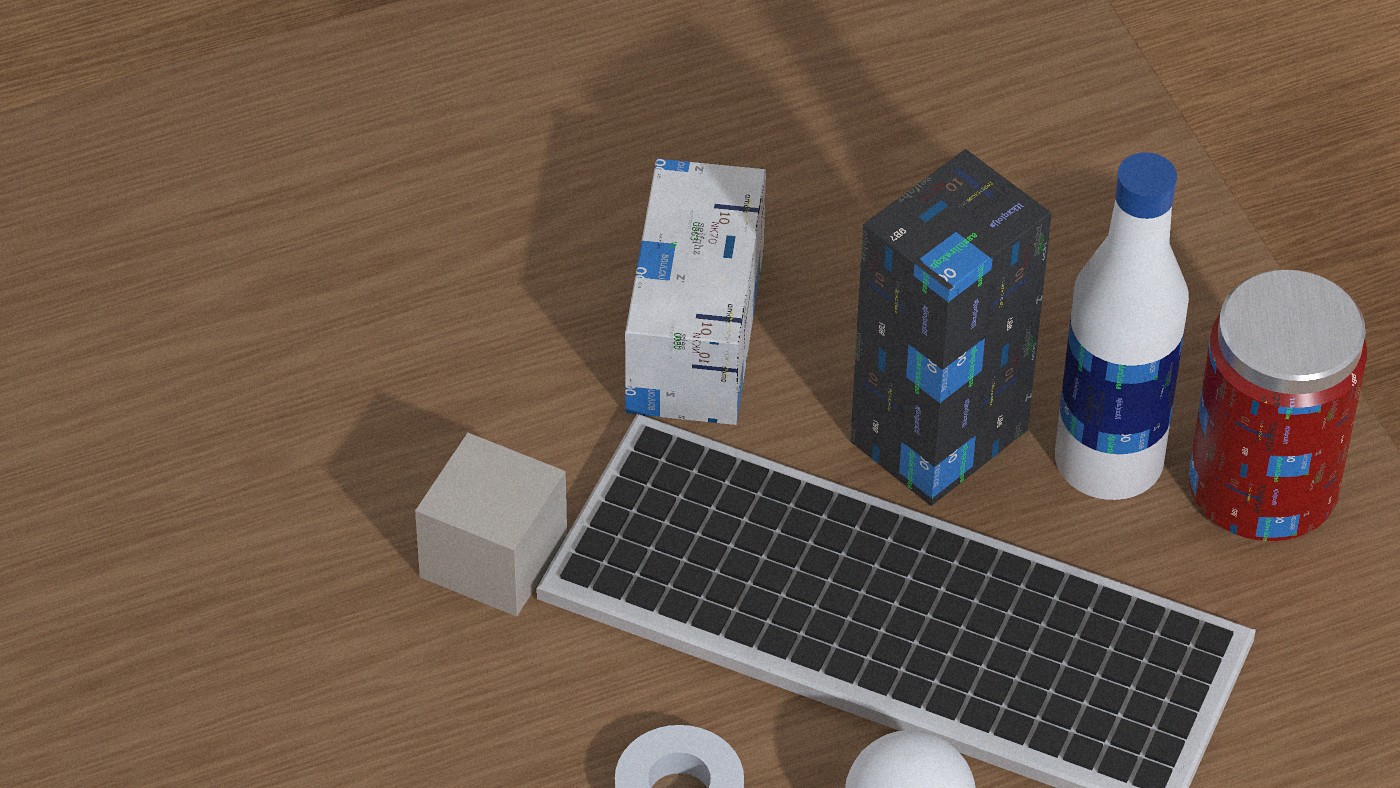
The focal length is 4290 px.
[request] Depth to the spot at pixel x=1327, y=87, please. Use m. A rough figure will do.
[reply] The depth is 3.7 meters.
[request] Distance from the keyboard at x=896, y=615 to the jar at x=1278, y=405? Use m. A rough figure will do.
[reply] I get 0.2 meters.
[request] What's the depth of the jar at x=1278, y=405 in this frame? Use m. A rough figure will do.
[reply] 2.2 meters or so.
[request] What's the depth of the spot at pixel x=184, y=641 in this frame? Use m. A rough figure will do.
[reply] Its depth is about 2.3 meters.
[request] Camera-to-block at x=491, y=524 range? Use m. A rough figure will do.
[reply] It's 2.2 meters away.
